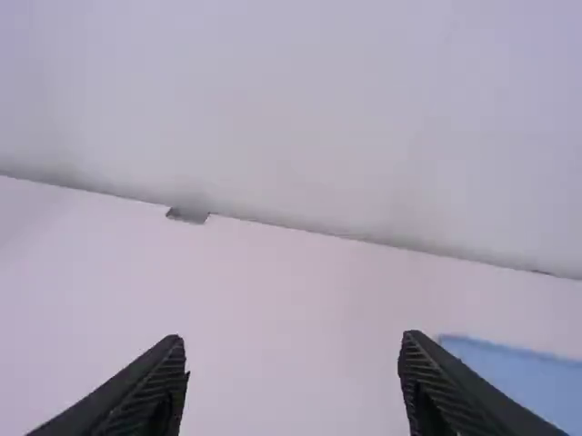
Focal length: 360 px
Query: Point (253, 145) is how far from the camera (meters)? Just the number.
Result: 0.526
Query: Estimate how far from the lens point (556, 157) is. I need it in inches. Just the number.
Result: 18.2
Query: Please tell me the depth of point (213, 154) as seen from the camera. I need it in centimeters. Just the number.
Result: 54.6
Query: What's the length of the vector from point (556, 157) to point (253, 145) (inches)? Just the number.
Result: 16.1
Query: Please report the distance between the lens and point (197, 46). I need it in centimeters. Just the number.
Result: 45.5
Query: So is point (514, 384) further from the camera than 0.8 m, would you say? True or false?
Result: False
